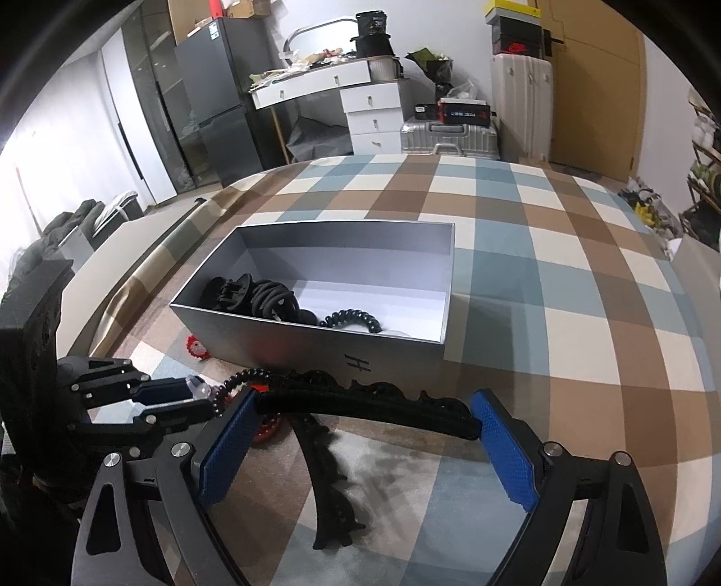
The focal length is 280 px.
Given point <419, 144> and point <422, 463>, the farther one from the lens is point <419, 144>.
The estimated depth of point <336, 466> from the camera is 140 millimeters.
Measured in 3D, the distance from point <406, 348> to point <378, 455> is 69 millimeters.
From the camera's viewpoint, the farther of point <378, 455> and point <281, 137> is point <281, 137>.
